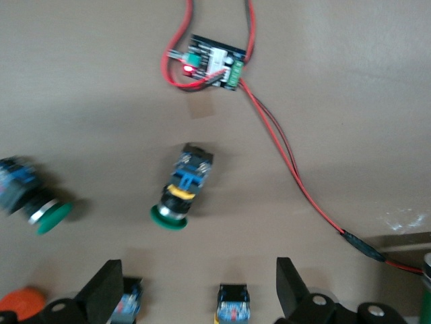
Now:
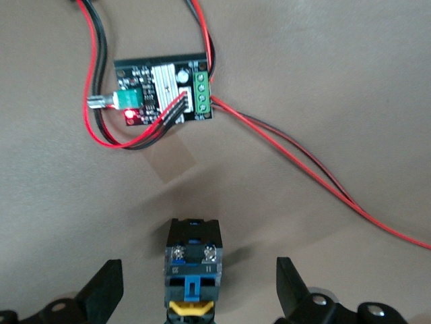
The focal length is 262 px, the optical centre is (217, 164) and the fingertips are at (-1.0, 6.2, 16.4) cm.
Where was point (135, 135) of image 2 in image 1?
[186, 82]
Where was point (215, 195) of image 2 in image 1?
[217, 139]
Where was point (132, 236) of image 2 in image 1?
[159, 143]
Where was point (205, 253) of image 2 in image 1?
[201, 165]
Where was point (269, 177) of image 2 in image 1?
[254, 140]
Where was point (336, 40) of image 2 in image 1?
[324, 75]
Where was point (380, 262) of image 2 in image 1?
[301, 223]
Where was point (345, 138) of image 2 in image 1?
[308, 135]
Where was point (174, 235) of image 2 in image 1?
[187, 149]
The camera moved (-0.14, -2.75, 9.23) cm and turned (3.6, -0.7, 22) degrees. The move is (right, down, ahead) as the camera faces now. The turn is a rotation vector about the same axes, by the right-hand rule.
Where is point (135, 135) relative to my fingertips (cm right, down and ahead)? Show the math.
Match in image 1: (186, 82)
Lens distortion: small
With the camera's turn undone = (186, 82) rotated by (-3.6, 0.7, -22) degrees = (165, 116)
Disparity in x = 165 - 135 = 30 px
Pixels from centre = 165 - 217 = -52 px
Depth = (focal length × move right - pixels from centre × move ahead) / disparity = (262 × (-0.14) - (-52) × 9.23) / 30 = (-36.68 - (-479.96)) / 30 = 443.28 / 30 = 14.8 cm
Right of the camera = (x - centre x) × depth / focal length = (135 - 217) × 14.8 / 262 = -4.6 cm
Down from the camera = (y - centre y) × depth / focal length = (135 - 164) × 14.8 / 262 = -1.6 cm
Offset = (right, down, depth) - fingertips = (-4.6, -1.6, 14.8) - (-1.0, 6.2, 16.4) = (-3.6, -7.8, -1.6) cm
Between the fingers? no
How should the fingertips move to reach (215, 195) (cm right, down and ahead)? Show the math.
Match in image 1: (217, 139)
Lens distortion: small
With the camera's turn undone = (217, 139) rotated by (-3.6, 0.7, -22) degrees = (214, 156)
Disparity in y = 156 - 195 = -39 px
Pixels from centre = 156 - 164 = -8 px
Depth = (focal length × move down - pixels from centre × move ahead) / disparity = (262 × (-2.75) - (-8) × 9.23) / (-39) = (-720.5 - (-73.84)) / (-39) = -646.66 / (-39) = 16.6 cm
Right of the camera = (x - centre x) × depth / focal length = (215 - 217) × 16.6 / 262 = -0.1 cm
Down from the camera = (y - centre y) × depth / focal length = (195 - 164) × 16.6 / 262 = 2.0 cm
Offset = (right, down, depth) - fingertips = (-0.1, 2.0, 16.6) - (-1.0, 6.2, 16.4) = (0.9, -4.2, 0.2) cm
Between the fingers? no
